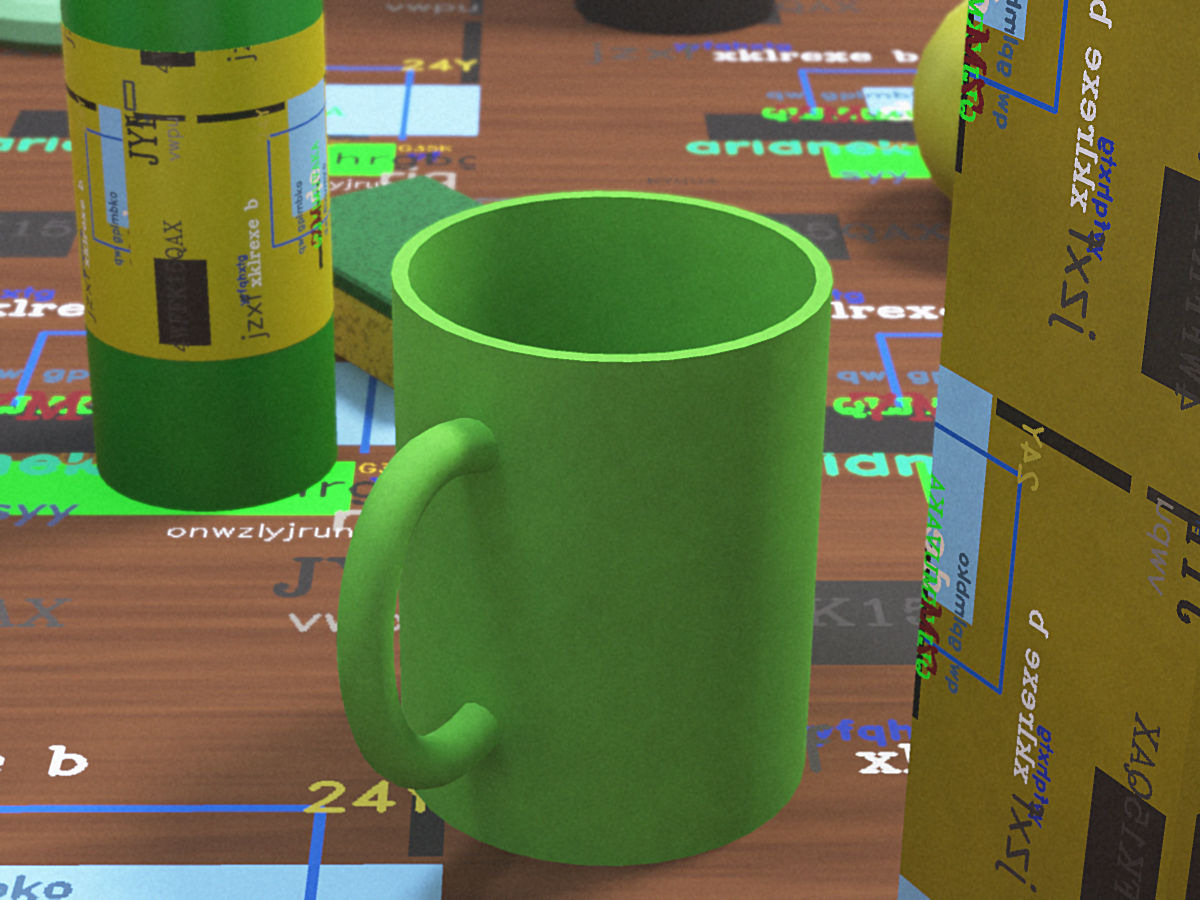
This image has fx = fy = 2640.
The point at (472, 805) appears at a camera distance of 51cm.
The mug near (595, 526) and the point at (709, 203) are 9cm apart.
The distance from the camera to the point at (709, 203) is 53cm.
